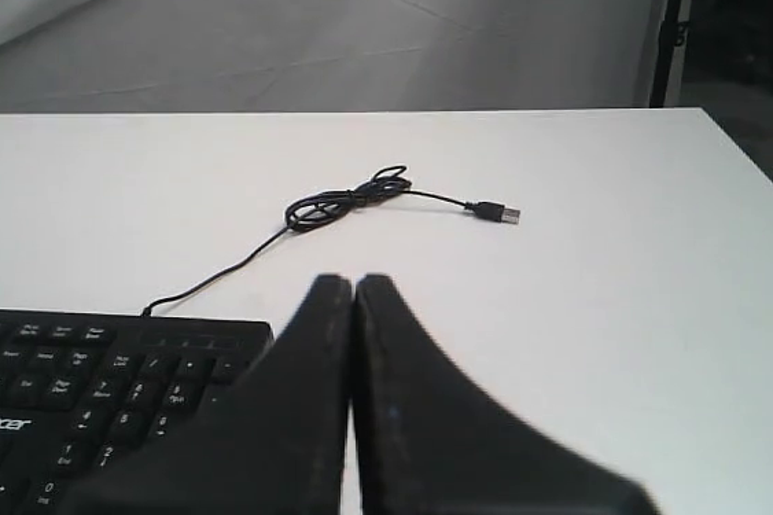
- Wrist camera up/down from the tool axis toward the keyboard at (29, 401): down
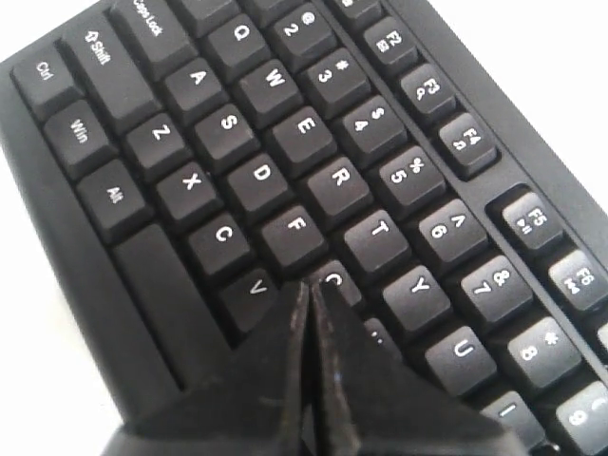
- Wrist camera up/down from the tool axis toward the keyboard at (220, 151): up
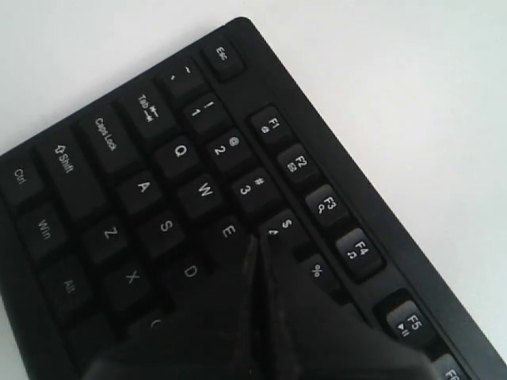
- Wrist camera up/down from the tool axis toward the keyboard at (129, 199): up
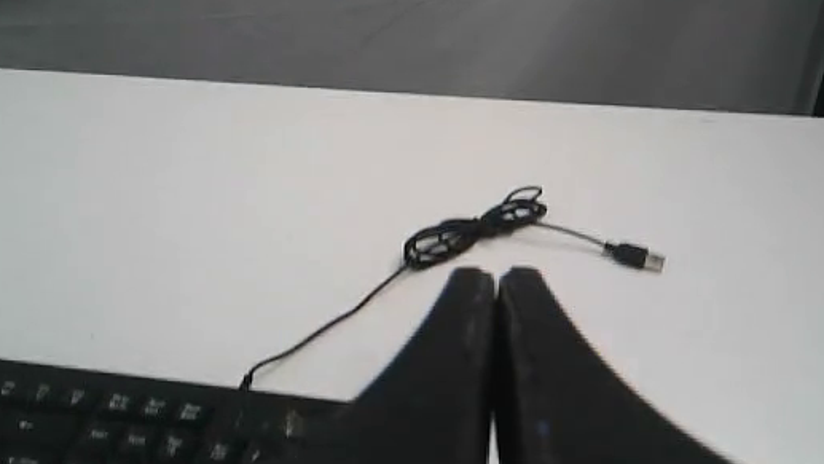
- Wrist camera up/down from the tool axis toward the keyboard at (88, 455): down
